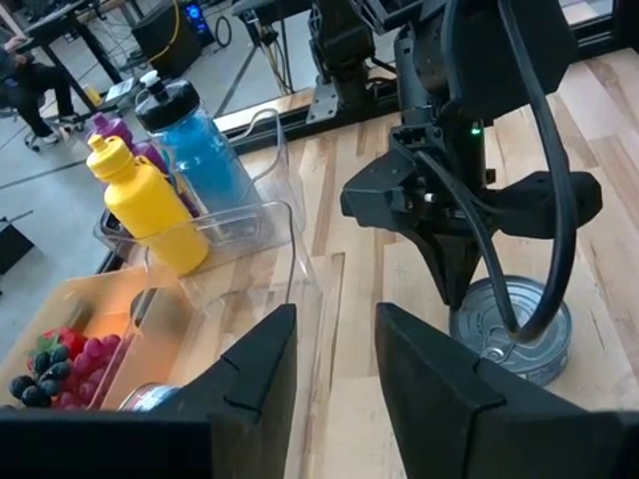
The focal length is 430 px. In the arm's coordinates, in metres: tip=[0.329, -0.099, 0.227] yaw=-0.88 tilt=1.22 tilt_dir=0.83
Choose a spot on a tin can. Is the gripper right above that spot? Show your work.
Tin can: pixel (152, 393)
Where the gripper would land: below the picture
Gap right in the picture ≈ -0.200 m
Gap up in the picture ≈ 0.105 m
Picture right, in the arm's axes = (cos(yaw), sin(yaw)) = (cos(-0.88), sin(-0.88)) = (0.637, -0.771)
Picture up, in the arm's axes = (-sin(yaw), cos(yaw)) = (0.771, 0.637)
Move = gap right × picture right + gap up × picture up = -0.200 × (0.637, -0.771) + 0.105 × (0.771, 0.637) = (-0.046, 0.221) m
Goal = tip + move = (0.329, -0.099) + (-0.046, 0.221) = (0.283, 0.122) m
Length of the move = √((-0.046)² + 0.221²) = 0.226 m
Lined up (within 0.02 m)? 0.226 ≥ 0.02, so no
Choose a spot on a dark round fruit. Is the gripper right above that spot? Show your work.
Dark round fruit: pixel (21, 381)
Where the gripper would land: below the picture
Gap right in the picture ≈ -0.371 m
Gap up in the picture ≈ 0.154 m
Picture right, in the arm's axes = (cos(yaw), sin(yaw)) = (cos(-0.88), sin(-0.88)) = (0.637, -0.771)
Picture up, in the arm's axes = (-sin(yaw), cos(yaw)) = (0.771, 0.637)
Move = gap right × picture right + gap up × picture up = -0.371 × (0.637, -0.771) + 0.154 × (0.771, 0.637) = (-0.118, 0.384) m
Goal = tip + move = (0.329, -0.099) + (-0.118, 0.384) = (0.211, 0.285) m
Length of the move = √((-0.118)² + 0.384²) = 0.402 m
Lined up (within 0.02 m)? 0.402 ≥ 0.02, so no
